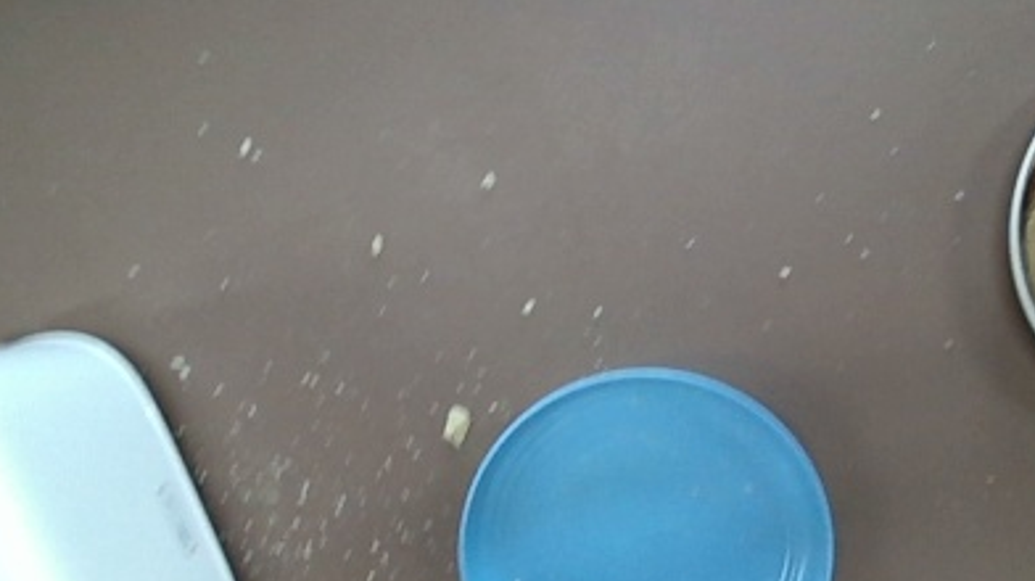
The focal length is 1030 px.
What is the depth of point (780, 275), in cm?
54.1
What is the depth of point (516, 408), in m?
0.557
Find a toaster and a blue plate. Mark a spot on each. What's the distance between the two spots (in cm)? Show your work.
Toaster: pixel (1, 492), depth ≈ 41.4 cm
Blue plate: pixel (648, 521), depth ≈ 55.8 cm
Offset across the image ≈ 27.6 cm
Depth offset = 55.8 - 41.4 = 14.4 cm
Straight-line distance = √(offset across the image² + depth offset²) = √(27.6² + 14.4²) = 31.1 cm
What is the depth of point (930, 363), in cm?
54.5
